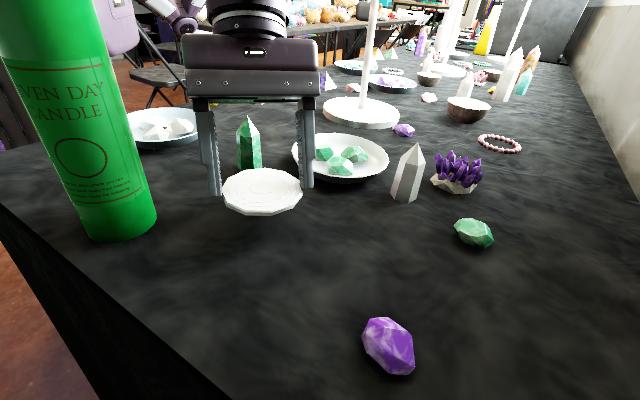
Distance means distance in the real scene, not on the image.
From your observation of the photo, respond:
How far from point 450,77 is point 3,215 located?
1.064 m

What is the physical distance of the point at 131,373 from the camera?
1.125 ft

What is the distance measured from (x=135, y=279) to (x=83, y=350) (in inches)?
14.56

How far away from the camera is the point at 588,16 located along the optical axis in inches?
60.88

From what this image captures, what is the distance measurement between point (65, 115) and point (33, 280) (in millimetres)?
332

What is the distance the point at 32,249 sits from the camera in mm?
300

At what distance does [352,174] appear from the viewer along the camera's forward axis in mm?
384

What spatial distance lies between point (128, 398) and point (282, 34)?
1.709 ft

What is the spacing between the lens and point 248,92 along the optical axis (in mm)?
251

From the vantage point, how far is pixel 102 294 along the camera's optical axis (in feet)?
0.777

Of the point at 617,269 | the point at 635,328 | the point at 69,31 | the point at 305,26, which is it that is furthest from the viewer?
the point at 305,26

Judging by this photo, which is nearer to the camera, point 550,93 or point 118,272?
point 118,272

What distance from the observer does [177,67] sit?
6.480ft

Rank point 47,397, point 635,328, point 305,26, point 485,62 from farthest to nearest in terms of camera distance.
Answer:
point 305,26 > point 485,62 > point 47,397 > point 635,328

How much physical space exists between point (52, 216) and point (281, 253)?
22.5cm

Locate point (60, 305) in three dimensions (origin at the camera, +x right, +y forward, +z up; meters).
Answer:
(-0.338, 0.391, -0.137)

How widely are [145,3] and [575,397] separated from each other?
123.5 cm

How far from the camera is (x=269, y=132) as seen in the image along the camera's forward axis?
0.492 metres

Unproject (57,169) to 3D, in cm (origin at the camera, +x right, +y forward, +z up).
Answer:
(-19.8, 22.6, 2.3)

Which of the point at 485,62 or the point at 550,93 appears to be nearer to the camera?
the point at 550,93

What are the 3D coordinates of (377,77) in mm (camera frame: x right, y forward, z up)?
(156, 814, 332)

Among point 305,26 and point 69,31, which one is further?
point 305,26

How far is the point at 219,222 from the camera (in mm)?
301
